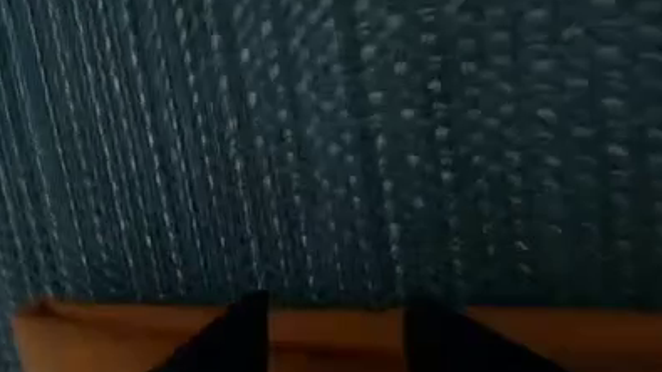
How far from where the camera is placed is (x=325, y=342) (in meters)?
0.110

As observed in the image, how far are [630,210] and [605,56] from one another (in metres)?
0.027

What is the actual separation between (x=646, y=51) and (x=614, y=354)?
54mm

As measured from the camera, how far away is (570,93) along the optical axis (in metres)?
0.101

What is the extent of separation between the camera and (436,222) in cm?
10.8

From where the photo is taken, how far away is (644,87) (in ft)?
0.323

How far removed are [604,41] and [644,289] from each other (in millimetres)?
45

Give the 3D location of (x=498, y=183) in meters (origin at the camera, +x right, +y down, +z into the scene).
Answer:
(0.031, 0.000, 0.105)

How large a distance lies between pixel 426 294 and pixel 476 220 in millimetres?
18

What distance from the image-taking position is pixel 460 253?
0.108m

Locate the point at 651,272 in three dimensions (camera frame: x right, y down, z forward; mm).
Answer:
(57, 16, 102)

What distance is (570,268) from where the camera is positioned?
0.104 metres

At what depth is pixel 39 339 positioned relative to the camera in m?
0.129

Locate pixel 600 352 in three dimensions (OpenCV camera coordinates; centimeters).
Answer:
(4.9, 3.1, 10.2)

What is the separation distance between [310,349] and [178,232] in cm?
4.0

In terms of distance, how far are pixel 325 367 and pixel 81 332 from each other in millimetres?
63

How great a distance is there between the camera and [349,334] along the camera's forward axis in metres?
0.110

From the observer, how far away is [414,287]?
4.34 inches
